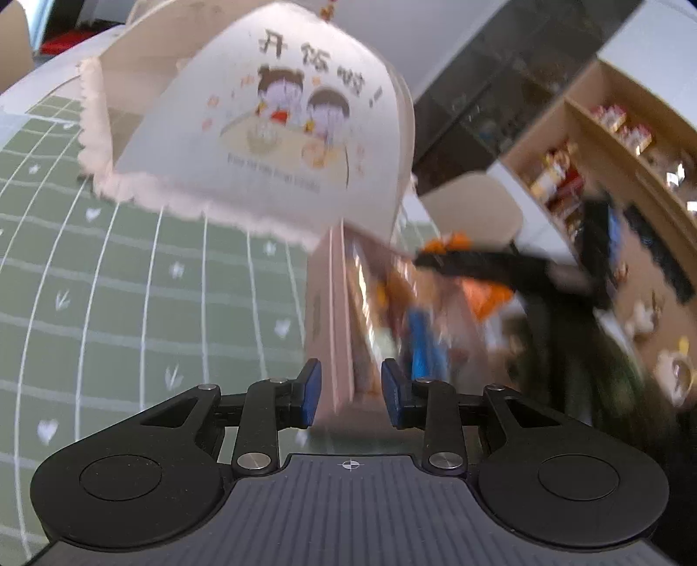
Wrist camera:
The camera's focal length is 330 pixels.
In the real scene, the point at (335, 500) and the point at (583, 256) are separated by 22.3 centimetres, point to point.
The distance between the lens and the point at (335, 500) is 5.0 centimetres.
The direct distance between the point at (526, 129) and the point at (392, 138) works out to 120.8 centimetres.
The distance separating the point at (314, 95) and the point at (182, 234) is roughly 21.5 centimetres.
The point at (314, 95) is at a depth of 33.1 centimetres.
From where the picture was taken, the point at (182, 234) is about 28.1 centimetres away.
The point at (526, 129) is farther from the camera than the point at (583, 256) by 101.0 centimetres.
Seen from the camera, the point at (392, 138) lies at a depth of 39.7 centimetres.
